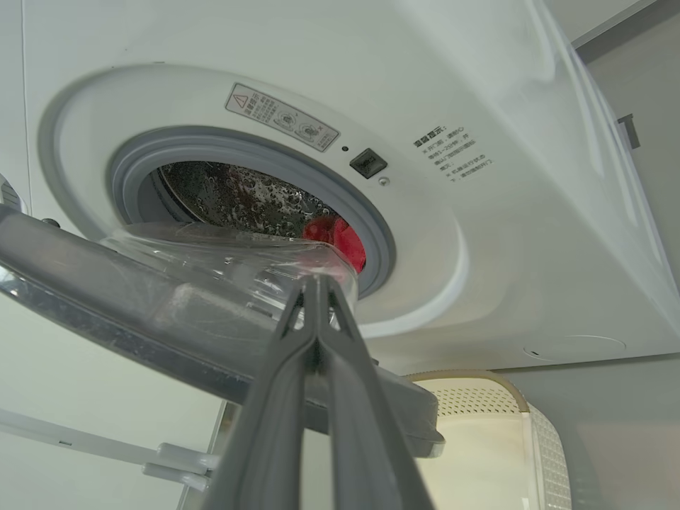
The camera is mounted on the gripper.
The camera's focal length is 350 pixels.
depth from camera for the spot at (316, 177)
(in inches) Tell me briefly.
10.3 inches.
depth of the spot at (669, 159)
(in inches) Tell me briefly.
The depth is 21.9 inches.
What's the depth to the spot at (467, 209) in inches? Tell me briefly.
That's 10.4 inches.
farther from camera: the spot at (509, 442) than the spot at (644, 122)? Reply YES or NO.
NO
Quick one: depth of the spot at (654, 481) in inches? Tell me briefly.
14.4 inches.
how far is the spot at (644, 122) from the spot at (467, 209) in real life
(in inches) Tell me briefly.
They're about 22.4 inches apart.
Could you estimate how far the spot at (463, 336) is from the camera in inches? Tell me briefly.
I'd say 16.7 inches.
